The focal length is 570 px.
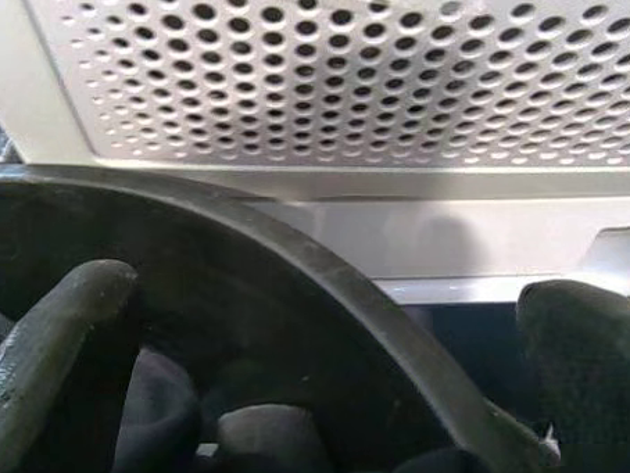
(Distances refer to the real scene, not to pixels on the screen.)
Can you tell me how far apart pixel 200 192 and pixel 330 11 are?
0.068m

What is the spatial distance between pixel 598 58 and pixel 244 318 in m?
0.116

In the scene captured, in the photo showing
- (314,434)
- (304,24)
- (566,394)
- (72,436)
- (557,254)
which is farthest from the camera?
(557,254)

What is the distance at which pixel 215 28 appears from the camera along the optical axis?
0.422ft

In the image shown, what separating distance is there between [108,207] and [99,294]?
9.9 cm

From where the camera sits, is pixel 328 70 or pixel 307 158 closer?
pixel 328 70

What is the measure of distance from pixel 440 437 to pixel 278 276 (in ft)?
0.199

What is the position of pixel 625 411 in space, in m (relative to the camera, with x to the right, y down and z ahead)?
(0.038, 0.022, 0.072)

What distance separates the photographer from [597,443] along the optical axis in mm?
77

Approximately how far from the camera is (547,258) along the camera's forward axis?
0.232m

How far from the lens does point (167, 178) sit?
174mm

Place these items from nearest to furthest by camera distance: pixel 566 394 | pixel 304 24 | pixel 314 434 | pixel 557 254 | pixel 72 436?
pixel 72 436, pixel 566 394, pixel 304 24, pixel 314 434, pixel 557 254

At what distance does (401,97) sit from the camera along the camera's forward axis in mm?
150

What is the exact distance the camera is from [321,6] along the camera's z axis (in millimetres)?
122

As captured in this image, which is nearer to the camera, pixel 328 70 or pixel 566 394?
pixel 566 394

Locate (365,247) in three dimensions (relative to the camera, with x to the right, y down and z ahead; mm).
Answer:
(20, 4, 223)

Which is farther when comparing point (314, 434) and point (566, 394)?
point (314, 434)

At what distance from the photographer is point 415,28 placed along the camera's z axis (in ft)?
0.425

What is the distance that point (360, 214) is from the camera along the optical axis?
21.1 cm

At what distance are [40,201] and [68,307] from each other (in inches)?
4.53

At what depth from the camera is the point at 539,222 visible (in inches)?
8.56

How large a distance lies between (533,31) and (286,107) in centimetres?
6.2

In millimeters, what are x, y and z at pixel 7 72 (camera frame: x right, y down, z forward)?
(-82, -44, 145)
